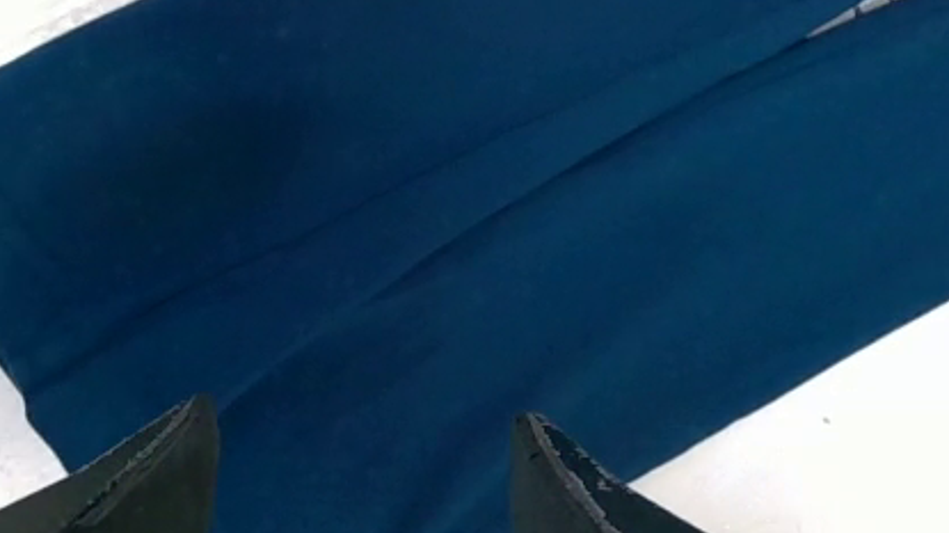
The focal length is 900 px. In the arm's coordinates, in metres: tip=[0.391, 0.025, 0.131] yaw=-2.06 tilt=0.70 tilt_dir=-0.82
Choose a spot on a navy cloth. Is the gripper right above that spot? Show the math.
Navy cloth: pixel (474, 156)
Going straight down, the gripper lands at: (285, 313)
Gap right in the picture ≈ 0.057 m
Gap up in the picture ≈ 0.040 m
Picture right, in the arm's axes = (cos(yaw), sin(yaw)) = (cos(-2.06), sin(-2.06)) = (-0.470, -0.883)
Picture up, in the arm's axes = (-sin(yaw), cos(yaw)) = (0.883, -0.470)
Move = gap right × picture right + gap up × picture up = 0.057 × (-0.470, -0.883) + 0.040 × (0.883, -0.470) = (0.009, -0.069) m
New position = tip + move = (0.391, 0.025) + (0.009, -0.069) = (0.400, -0.044) m
Length of the move = √(0.009² + (-0.069)²) = 0.070 m
Lined up (within 0.02 m)? 0.070 ≥ 0.02, so no
